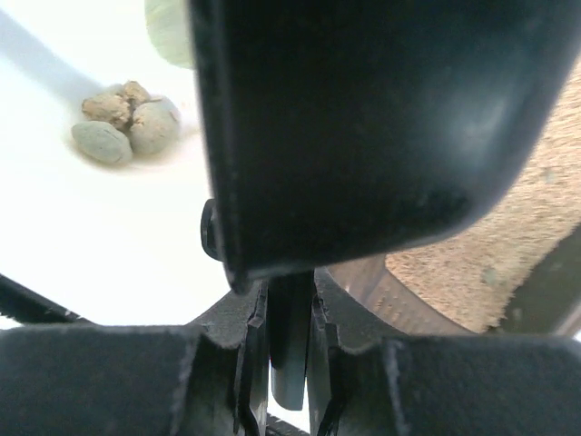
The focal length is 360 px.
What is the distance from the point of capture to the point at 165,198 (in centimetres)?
24.9

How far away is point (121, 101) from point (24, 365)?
0.711ft

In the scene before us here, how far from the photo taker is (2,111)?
204mm

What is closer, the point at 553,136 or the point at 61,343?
the point at 61,343

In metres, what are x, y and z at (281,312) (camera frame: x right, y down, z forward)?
(-0.003, 0.026, 0.097)

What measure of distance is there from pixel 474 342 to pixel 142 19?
0.797ft

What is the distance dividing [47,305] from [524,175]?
425 millimetres

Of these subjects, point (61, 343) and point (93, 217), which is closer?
point (61, 343)

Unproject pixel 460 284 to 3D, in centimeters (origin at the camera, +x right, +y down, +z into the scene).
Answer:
(16.1, 6.4, 34.0)

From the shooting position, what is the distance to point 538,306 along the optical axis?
339mm

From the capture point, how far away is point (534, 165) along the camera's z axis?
1.125 feet

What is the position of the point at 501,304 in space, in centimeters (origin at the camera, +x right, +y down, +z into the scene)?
(21.5, 9.0, 36.3)

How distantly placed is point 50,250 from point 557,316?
423mm

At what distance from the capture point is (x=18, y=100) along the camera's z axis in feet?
0.670

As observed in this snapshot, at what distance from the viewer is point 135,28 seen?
0.694 ft

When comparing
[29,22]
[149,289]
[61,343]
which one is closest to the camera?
[61,343]

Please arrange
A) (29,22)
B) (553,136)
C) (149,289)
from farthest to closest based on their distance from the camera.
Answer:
(553,136) > (149,289) > (29,22)

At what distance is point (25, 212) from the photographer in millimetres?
227

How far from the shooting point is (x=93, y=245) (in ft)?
0.805

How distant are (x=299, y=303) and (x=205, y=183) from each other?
17.8cm

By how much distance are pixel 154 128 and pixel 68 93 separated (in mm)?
52

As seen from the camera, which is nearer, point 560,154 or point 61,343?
point 61,343

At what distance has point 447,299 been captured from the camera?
34.3cm
